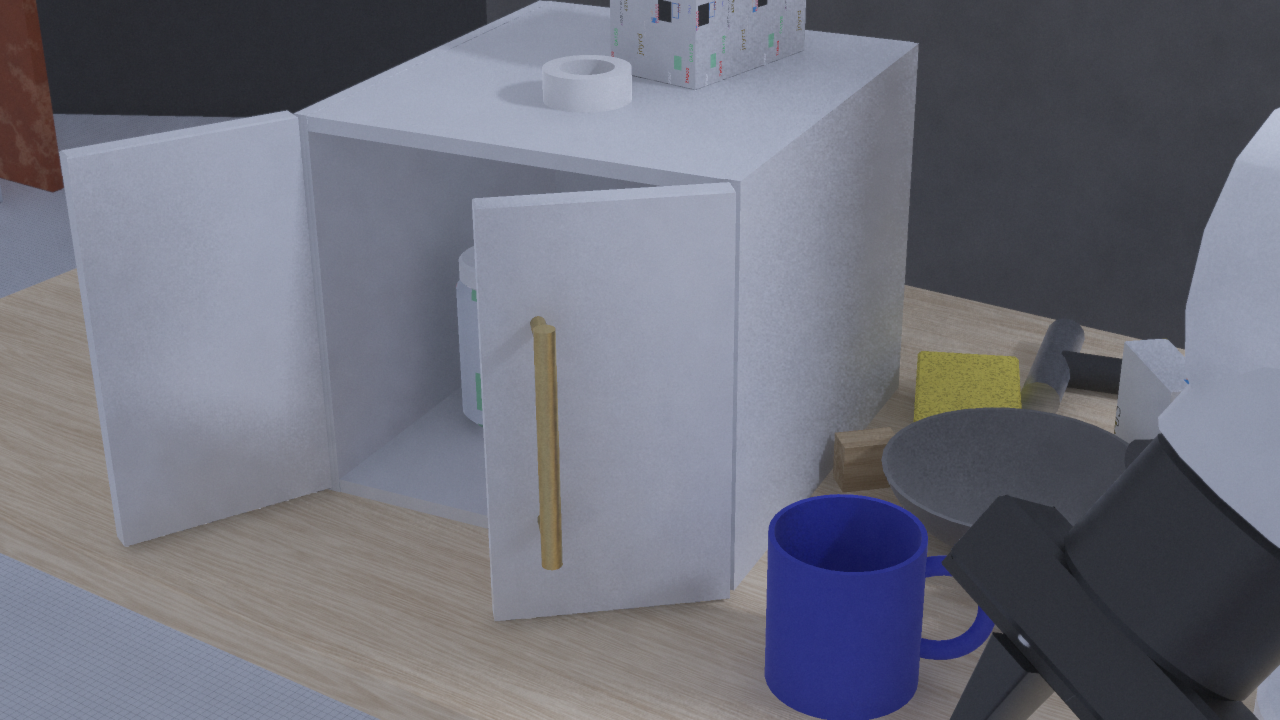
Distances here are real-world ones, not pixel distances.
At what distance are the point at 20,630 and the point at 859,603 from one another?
1.81 metres

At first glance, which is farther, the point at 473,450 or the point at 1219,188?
the point at 1219,188

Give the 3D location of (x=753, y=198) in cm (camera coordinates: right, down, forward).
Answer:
(5.8, -8.2, 92.2)

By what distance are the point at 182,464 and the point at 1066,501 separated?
0.52 metres

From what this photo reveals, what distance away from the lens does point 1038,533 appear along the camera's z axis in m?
0.51

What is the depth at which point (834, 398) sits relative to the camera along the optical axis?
3.632 ft

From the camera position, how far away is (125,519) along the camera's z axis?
1.04 meters

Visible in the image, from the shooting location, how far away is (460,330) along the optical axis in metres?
1.14

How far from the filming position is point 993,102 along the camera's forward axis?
154.6 centimetres

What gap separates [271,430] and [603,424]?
9.55 inches

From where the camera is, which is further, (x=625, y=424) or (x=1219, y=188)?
(x=1219, y=188)

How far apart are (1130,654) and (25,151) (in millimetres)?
3809

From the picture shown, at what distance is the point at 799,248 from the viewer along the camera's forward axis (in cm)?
99.9

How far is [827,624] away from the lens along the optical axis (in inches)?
34.31

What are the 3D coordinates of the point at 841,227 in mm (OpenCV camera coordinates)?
(118, -78, 1059)

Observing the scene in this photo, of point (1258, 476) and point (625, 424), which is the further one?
point (625, 424)

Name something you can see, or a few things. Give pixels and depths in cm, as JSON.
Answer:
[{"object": "mug", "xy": [851, 617], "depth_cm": 86.8}]

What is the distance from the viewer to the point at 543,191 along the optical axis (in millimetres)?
1278
